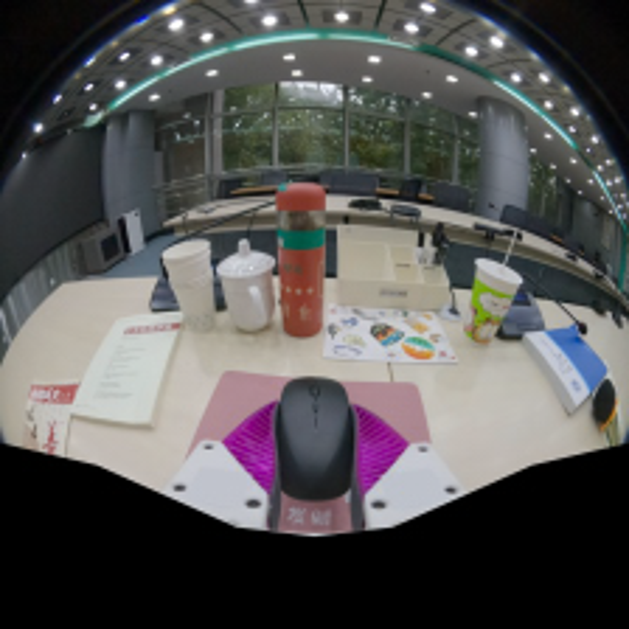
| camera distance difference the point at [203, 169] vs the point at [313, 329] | 3.71 m |
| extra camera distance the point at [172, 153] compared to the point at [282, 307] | 3.39 m |
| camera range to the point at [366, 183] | 2.13 m |
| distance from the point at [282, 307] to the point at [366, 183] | 2.23 m |
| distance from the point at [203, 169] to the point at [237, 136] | 1.00 m |
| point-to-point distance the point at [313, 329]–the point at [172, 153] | 5.78 m |
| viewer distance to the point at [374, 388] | 0.30 m |
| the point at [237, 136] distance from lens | 3.83 m |
